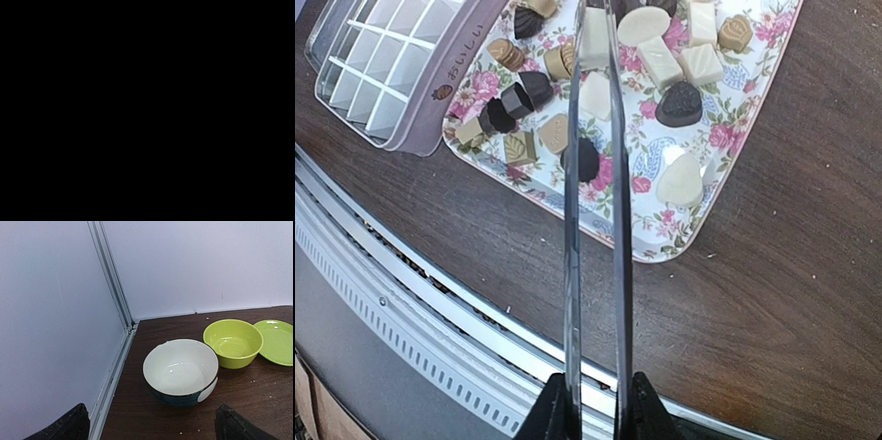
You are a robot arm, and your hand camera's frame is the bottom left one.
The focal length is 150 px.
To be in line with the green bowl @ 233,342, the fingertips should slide 17.0 cm to the right.
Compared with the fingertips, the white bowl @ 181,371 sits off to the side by 4.9 cm to the right.
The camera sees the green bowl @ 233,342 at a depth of 28.8 cm.
